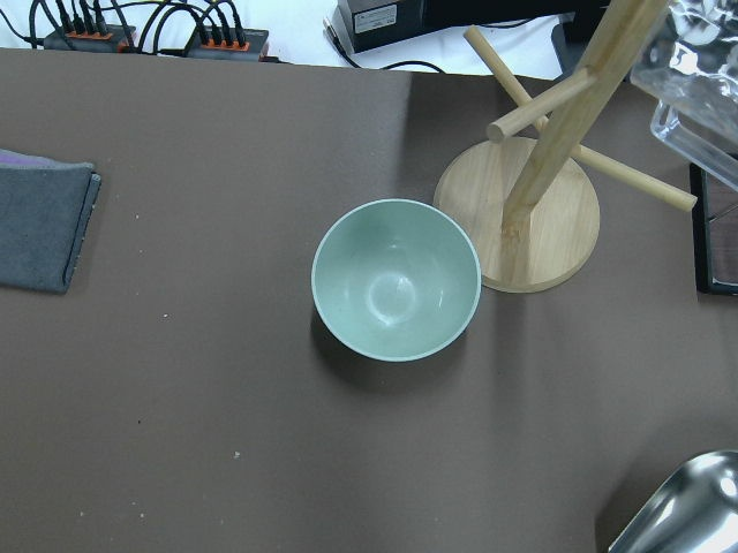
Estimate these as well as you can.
[request] What's the straight distance from point column 254, row 75 over to point column 708, row 325? In cm, please.
[reply] 49.1 centimeters
[request] What is the distance between point column 163, row 205 and point column 434, row 394, measured point to point? In cm, please.
[reply] 30.9 centimeters
[request] What is the distance between point column 486, row 45 and point column 65, row 459, measured point to point? In cm, please.
[reply] 46.5 centimeters
[request] i need the depth for point column 155, row 427
In cm, please.
[reply] 45.4 centimeters
[request] the depth at point column 254, row 75? In cm, please.
[reply] 54.8 centimeters
